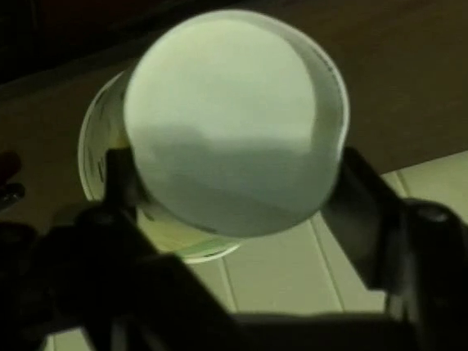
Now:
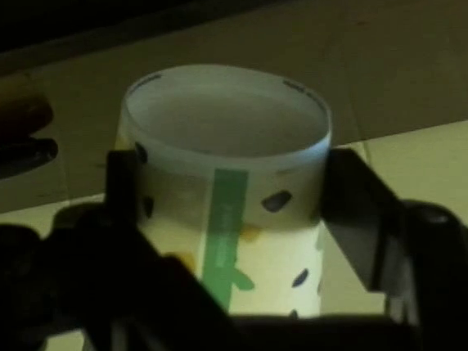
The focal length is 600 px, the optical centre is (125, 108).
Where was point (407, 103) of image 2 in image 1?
hidden
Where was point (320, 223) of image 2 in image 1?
moved
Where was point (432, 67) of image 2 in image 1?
hidden
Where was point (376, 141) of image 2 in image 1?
hidden
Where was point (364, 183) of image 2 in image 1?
on the gripper
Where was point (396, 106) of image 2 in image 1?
hidden
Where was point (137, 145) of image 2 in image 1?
moved
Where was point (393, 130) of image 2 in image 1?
hidden
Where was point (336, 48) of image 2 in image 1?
hidden
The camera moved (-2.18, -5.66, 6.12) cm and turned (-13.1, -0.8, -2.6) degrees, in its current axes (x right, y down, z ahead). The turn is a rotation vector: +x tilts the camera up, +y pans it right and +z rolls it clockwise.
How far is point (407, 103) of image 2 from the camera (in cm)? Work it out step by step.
Match in image 1: hidden, so can't triangulate
Depth ~ 35.8 cm
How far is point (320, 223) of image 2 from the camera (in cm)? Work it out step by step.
Match in image 1: it moved, so can't triangulate
Depth ~ 16.2 cm
